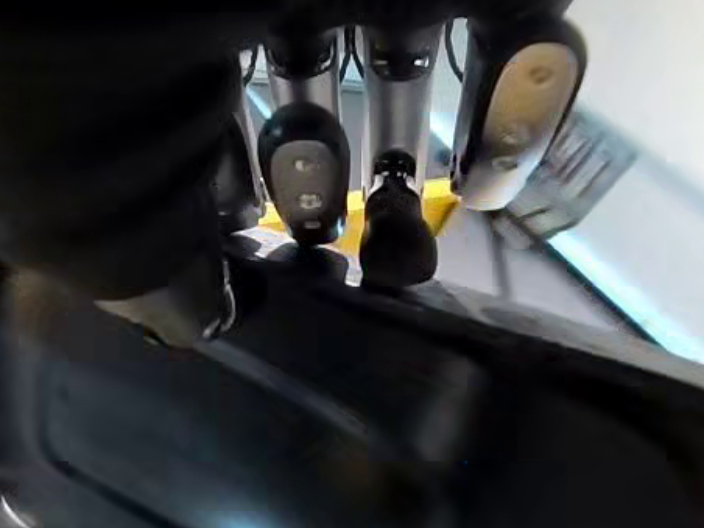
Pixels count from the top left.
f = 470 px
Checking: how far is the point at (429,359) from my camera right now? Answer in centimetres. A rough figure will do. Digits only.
12

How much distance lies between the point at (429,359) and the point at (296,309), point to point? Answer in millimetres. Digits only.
35

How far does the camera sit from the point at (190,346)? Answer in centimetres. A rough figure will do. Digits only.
10

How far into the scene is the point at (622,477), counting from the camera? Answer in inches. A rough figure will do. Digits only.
4

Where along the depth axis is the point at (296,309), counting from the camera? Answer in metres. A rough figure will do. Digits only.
0.12

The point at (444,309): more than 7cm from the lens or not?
yes

